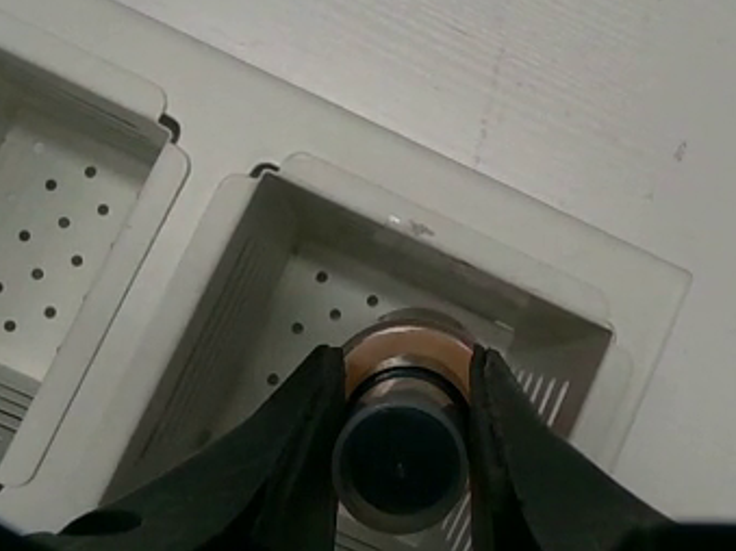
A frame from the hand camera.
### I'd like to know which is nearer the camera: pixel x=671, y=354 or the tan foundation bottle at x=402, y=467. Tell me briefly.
It's the tan foundation bottle at x=402, y=467.

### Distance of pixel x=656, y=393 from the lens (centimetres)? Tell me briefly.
Around 28.6 cm.

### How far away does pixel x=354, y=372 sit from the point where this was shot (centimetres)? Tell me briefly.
About 14.3 cm from the camera.

